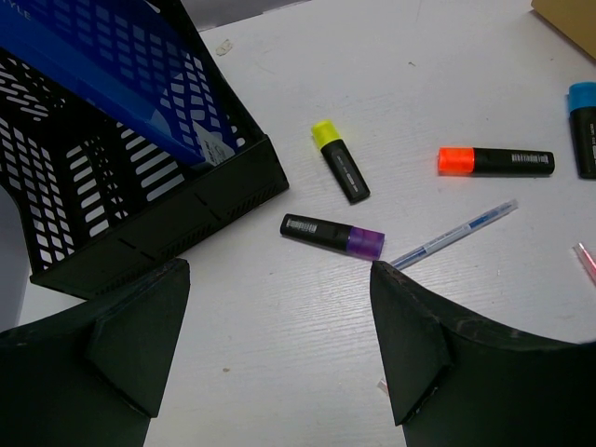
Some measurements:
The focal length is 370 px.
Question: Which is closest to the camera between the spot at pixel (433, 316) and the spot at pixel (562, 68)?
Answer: spot at pixel (433, 316)

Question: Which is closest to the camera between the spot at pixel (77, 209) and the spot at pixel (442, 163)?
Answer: spot at pixel (442, 163)

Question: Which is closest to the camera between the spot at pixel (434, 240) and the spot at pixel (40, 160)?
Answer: spot at pixel (434, 240)

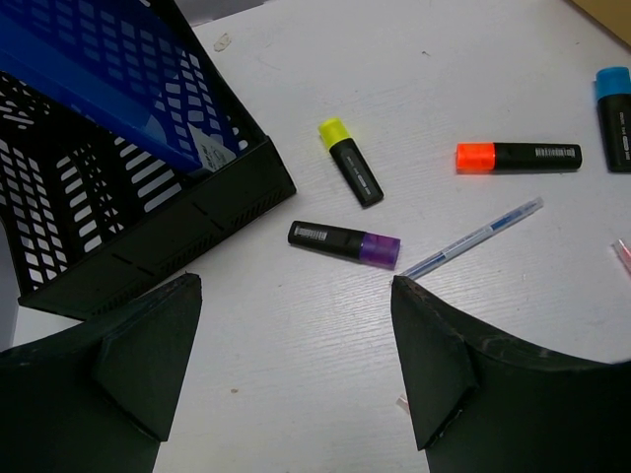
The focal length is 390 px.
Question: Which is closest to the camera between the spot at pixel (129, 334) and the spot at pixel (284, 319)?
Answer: spot at pixel (129, 334)

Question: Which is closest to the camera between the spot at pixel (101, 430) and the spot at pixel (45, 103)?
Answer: spot at pixel (101, 430)

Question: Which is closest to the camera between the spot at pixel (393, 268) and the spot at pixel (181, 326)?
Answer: spot at pixel (181, 326)

